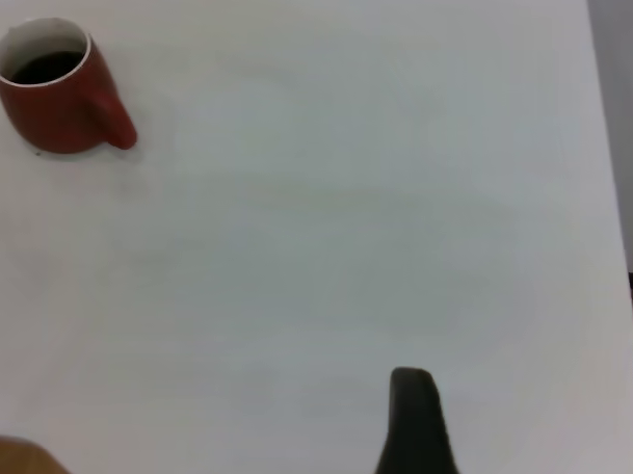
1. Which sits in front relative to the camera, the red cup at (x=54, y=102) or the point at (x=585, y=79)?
the red cup at (x=54, y=102)
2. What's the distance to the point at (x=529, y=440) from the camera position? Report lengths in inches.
around 18.8 in
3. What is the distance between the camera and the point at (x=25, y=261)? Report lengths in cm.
around 52.3 cm
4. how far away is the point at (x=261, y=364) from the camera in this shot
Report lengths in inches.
around 19.4 in
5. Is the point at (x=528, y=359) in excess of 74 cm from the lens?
no
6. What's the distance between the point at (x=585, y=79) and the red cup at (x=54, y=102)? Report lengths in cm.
around 50.6 cm
